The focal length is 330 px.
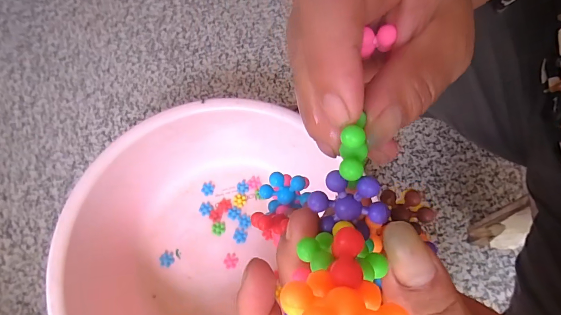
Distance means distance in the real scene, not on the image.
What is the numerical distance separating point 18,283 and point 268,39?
0.740 metres

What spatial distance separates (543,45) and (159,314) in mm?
681

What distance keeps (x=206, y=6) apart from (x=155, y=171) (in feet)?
1.586

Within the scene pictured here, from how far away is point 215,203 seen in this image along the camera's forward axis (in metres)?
0.679

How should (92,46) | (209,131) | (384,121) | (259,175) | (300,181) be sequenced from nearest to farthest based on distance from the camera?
(384,121)
(300,181)
(209,131)
(259,175)
(92,46)

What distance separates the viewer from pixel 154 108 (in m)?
0.755

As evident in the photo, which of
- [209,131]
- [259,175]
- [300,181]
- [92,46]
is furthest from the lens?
[92,46]

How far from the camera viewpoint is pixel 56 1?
0.855 m

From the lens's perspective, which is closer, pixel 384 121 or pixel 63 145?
pixel 384 121

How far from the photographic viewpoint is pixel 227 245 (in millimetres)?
651

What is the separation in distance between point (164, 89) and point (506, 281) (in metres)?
0.830

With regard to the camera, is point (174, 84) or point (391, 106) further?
point (174, 84)

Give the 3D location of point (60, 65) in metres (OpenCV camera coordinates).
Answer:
(-0.531, -0.222, 0.788)

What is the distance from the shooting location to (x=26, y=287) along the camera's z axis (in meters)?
0.622

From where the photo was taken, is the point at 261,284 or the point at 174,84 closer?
the point at 261,284

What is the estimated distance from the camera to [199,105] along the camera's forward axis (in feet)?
1.841

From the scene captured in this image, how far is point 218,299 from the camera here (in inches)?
24.75

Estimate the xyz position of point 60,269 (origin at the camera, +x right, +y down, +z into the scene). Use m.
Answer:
(-0.323, 0.164, 0.480)

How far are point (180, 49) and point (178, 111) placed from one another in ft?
1.059

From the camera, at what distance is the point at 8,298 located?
61.5 centimetres

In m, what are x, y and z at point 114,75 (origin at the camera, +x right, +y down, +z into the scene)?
(-0.396, -0.196, 0.779)

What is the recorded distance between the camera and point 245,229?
0.660 m

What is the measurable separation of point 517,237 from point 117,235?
28.57 inches
